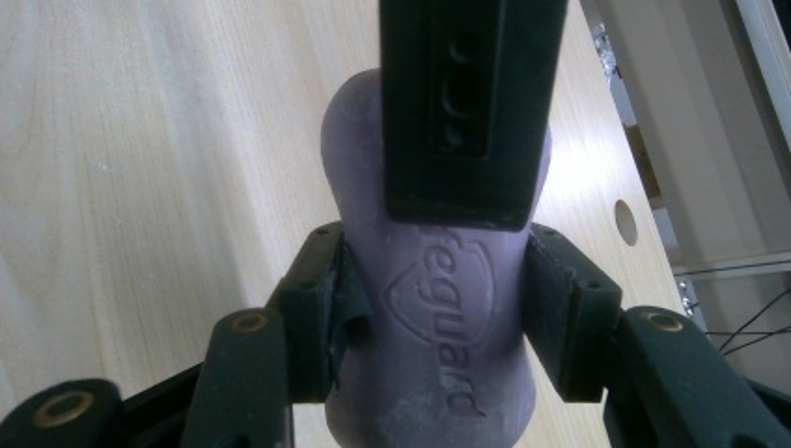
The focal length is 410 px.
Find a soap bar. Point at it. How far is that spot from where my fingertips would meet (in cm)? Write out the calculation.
Where the fingertips would meet: at (426, 247), depth ≈ 11.2 cm
Soap bar: at (435, 389), depth ≈ 7.4 cm
Forward = object depth - fingertip depth = 7.4 - 11.2 = -3.8 cm
Right of the fingertips ≈ -0.1 cm
Down from the fingertips ≈ 2.4 cm
Total distance = sqrt(forward^2 + right^2 + down^2) = sqrt((-3.8)^2 + (-0.1)^2 + 2.4^2) = 4.5 cm
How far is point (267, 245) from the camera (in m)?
0.174
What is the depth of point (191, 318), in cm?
14.9
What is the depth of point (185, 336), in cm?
14.7
